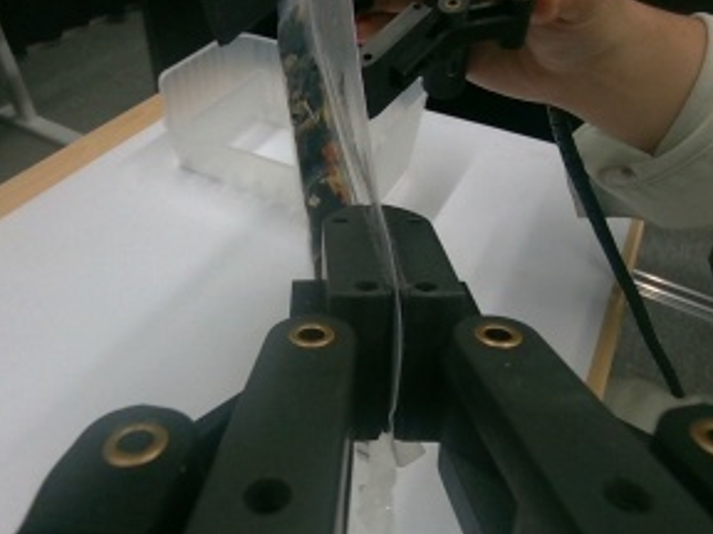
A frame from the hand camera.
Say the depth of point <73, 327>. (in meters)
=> Somewhere near 0.39 m.
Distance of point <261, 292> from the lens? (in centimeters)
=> About 43 cm.
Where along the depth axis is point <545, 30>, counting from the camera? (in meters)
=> Its depth is about 0.26 m.
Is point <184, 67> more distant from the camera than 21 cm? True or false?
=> true
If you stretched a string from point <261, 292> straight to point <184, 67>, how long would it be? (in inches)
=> 10 in
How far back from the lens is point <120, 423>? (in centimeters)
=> The camera is 6 cm from point <120, 423>.
